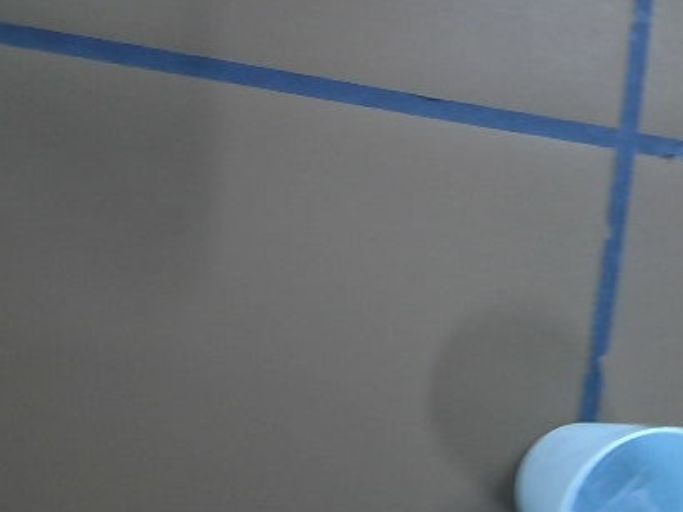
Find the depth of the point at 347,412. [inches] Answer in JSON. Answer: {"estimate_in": 13.6}
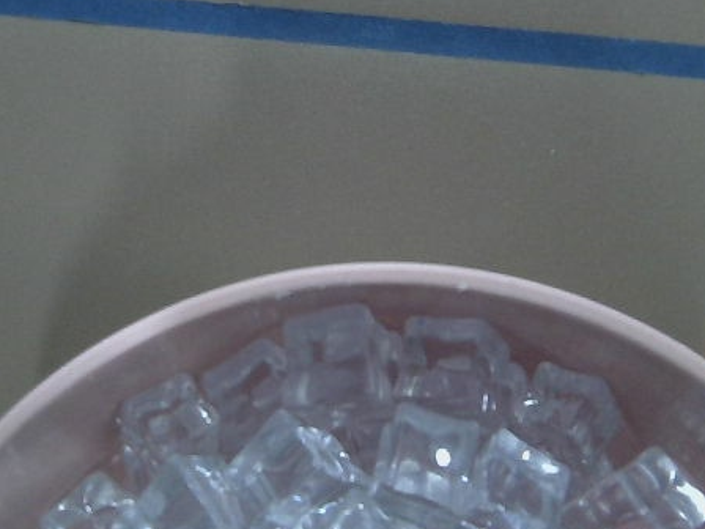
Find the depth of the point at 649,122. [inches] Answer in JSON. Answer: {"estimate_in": 8.9}
